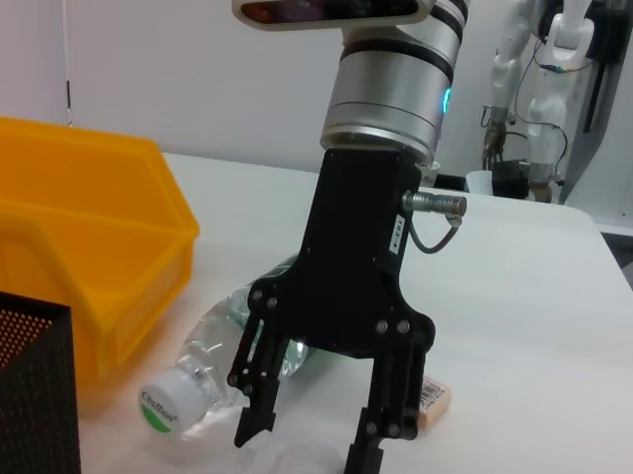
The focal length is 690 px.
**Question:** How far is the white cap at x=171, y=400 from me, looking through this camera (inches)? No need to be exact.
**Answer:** The white cap at x=171, y=400 sits about 13 inches away.

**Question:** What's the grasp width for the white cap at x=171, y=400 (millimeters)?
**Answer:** That'd be about 32 millimeters.

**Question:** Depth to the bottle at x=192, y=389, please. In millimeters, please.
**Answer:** Its depth is about 352 millimeters.

